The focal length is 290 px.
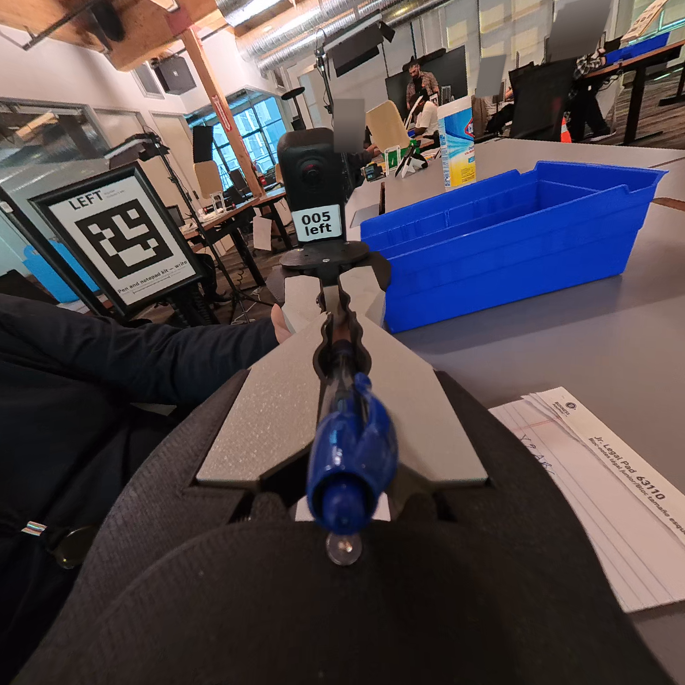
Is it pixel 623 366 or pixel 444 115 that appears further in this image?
pixel 444 115

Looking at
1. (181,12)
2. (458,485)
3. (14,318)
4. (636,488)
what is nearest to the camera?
(458,485)

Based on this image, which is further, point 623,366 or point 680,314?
point 680,314

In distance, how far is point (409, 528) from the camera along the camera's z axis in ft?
0.170

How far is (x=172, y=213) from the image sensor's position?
2.941 meters

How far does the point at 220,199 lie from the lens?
2433 millimetres

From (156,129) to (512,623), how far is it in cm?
642.8

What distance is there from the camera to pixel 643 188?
0.290m

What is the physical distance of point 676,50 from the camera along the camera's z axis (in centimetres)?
285.2

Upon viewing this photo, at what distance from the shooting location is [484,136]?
4467mm

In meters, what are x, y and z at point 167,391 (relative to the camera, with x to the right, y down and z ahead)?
(-0.251, 0.071, 0.422)

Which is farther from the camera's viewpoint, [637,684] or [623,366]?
[623,366]

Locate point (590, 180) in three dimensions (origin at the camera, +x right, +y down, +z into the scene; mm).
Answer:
(296, -192, 352)

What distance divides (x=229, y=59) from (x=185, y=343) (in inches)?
259.74

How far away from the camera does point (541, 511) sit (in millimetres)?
58

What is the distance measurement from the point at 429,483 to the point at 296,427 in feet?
0.111

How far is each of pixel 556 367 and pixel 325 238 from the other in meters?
0.232

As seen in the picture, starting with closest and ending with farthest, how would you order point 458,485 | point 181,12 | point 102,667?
point 102,667, point 458,485, point 181,12

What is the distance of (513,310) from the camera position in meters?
0.341

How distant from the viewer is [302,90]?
4.575 metres

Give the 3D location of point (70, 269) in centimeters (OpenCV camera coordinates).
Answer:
(-104.3, -27.6, 113.0)

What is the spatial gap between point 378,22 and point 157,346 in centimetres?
167.0

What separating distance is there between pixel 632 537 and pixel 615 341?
0.561 ft
